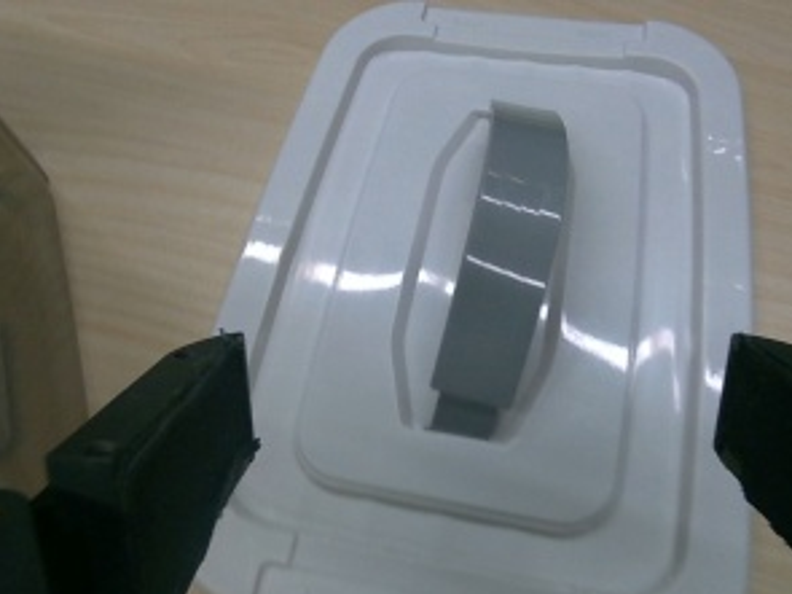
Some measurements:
Question: Which lies at a shorter distance from the camera: the grey handle or the white lid?
Answer: the grey handle

Question: Let's figure out how wide the grey handle is.
Answer: 0.9 inches

Question: The grey handle length?
Answer: 4.0 inches

Question: Measure the straight-line distance from the grey handle near column 506, row 283 to the white lid near column 616, row 173.
Answer: 3.6 inches

